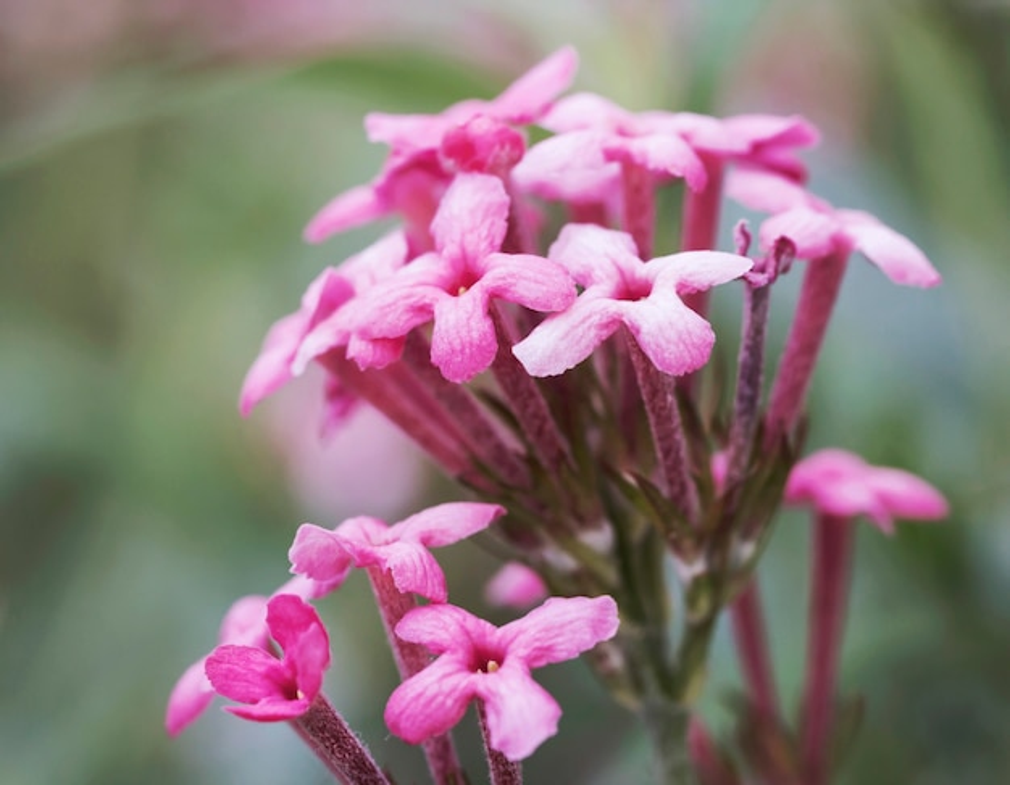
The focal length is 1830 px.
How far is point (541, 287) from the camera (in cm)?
8.5
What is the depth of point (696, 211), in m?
0.102
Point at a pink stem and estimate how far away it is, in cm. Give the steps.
Position in the image: (804, 344)
Endpoints: (772, 445), (836, 249)
Size in the image = sqrt((836 - 772)^2 + (445 - 249)^2) = 206 px
True size ≈ 1.1 cm
Distance = focal length * true size / size in the image = 1830 * 1.1 / 206 = 9.8 cm
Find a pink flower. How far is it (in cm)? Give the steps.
Position in the image: (438, 144)
Endpoints: (308, 240), (576, 63)
Size in the image = sqrt((576 - 308)^2 + (240 - 63)^2) = 321 px
True size ≈ 1.7 cm
Distance = focal length * true size / size in the image = 1830 * 1.7 / 321 = 9.7 cm
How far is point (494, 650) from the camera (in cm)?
8.1
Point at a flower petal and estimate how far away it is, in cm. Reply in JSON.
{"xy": [560, 629], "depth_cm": 8.1}
